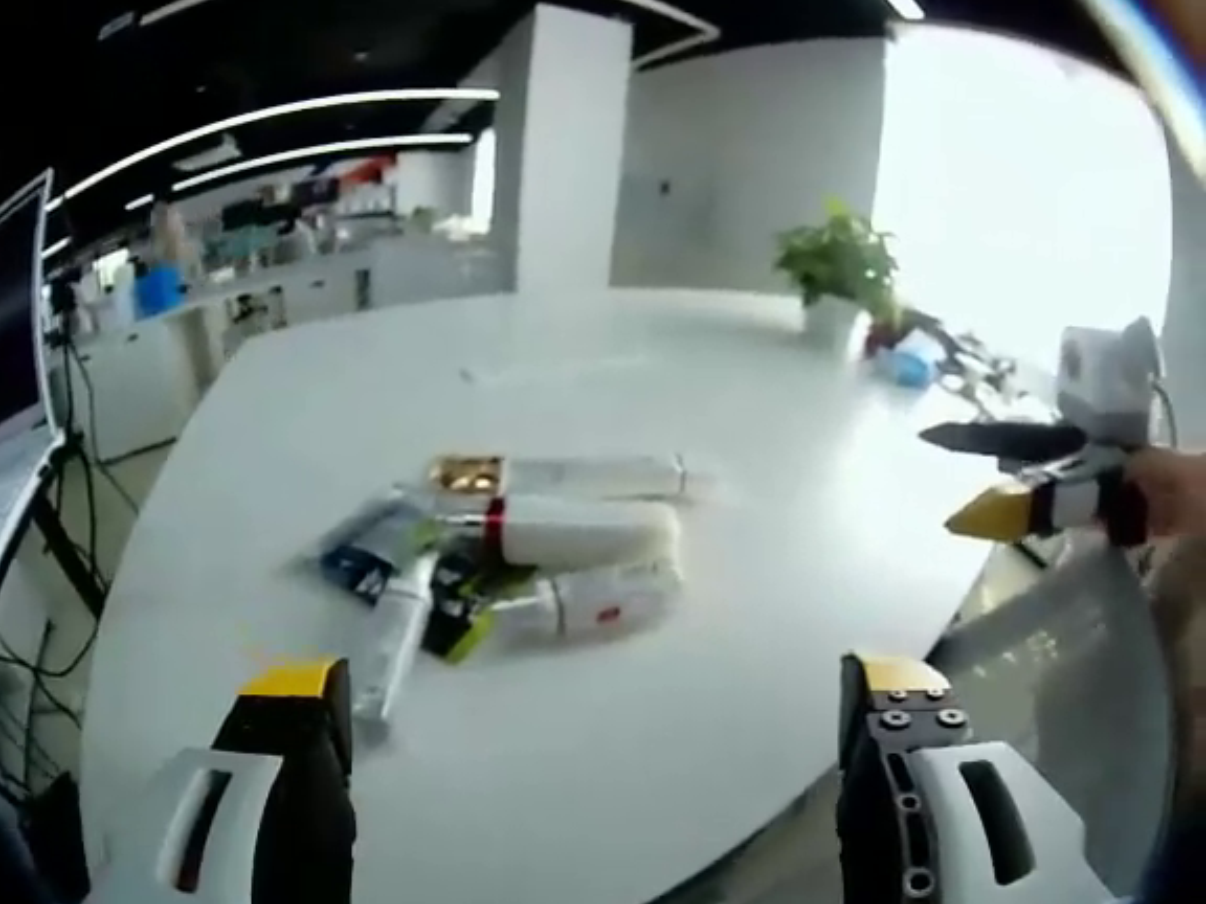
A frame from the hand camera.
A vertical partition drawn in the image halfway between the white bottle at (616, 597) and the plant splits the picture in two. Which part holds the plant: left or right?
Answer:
Right.
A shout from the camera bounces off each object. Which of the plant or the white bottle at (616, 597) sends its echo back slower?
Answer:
The plant.
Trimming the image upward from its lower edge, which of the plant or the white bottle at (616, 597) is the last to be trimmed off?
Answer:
The plant.
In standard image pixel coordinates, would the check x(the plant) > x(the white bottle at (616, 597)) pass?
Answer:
Yes.
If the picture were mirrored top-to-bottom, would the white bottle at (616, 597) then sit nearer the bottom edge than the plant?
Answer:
No.
